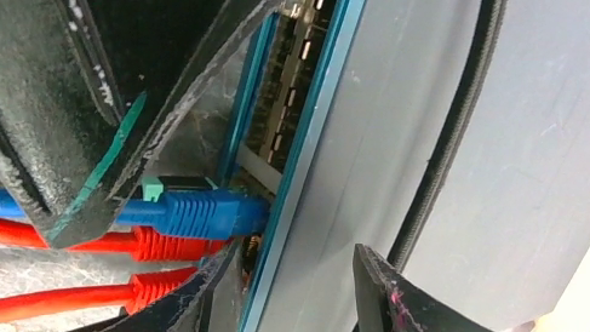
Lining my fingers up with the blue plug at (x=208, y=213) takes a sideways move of 0.025 m left.
